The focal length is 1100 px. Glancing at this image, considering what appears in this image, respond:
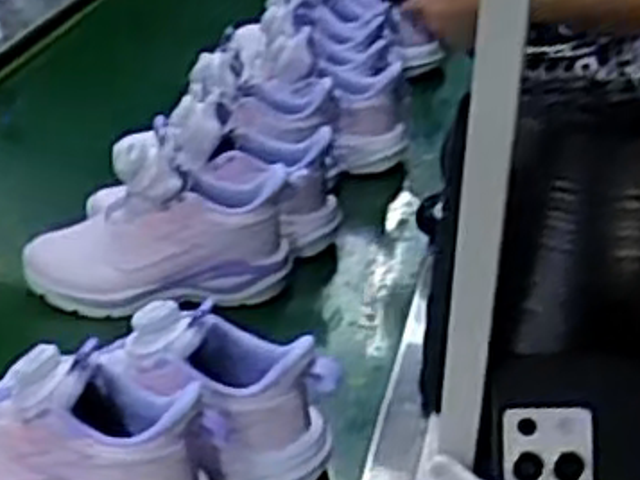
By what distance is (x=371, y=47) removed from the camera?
1.127m

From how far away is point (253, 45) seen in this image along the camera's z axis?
44.10 inches

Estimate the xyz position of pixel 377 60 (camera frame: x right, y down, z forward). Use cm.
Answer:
(5.0, -17.6, 112.3)

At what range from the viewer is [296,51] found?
1041 millimetres

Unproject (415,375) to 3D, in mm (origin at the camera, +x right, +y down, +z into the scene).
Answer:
(55, 84, 691)

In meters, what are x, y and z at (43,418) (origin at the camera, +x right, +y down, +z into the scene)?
(-0.147, 0.095, 0.566)

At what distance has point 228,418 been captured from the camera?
61.0 centimetres

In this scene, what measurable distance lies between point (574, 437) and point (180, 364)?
0.697 feet

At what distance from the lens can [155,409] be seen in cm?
59.9

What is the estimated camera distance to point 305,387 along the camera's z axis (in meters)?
0.622

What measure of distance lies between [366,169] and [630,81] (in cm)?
44.5

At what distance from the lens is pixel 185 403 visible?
0.572 metres

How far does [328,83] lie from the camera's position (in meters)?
1.005

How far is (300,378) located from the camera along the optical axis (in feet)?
2.028
